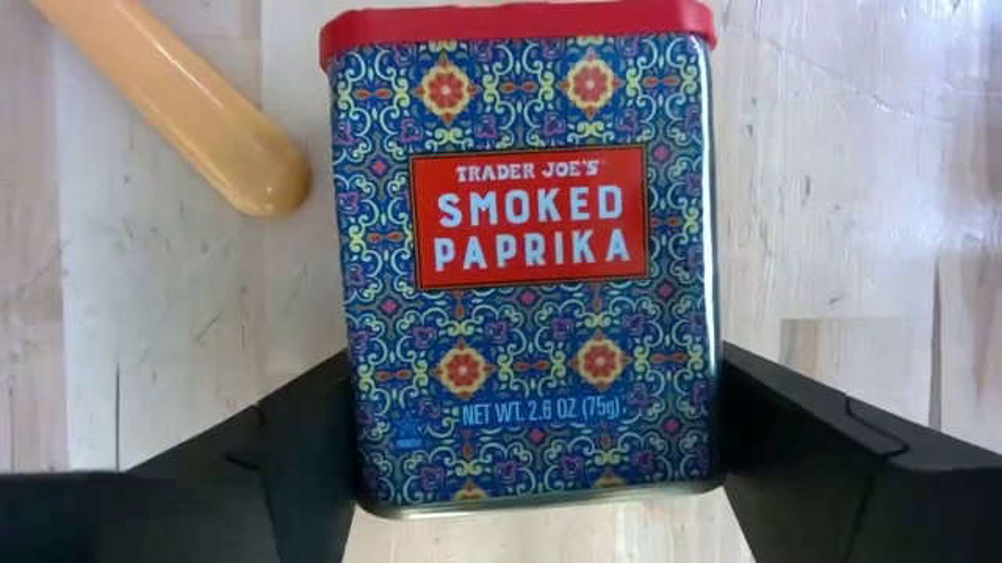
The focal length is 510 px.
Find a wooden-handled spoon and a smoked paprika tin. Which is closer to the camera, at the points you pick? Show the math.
Wooden-handled spoon: pixel (165, 102), depth ~ 11.0 cm
Smoked paprika tin: pixel (522, 249), depth ~ 7.9 cm
Depths: 7.9 < 11.0
Closer to the camera: smoked paprika tin
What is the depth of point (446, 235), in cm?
7.9
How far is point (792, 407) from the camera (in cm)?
8.0
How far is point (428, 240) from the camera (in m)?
0.08
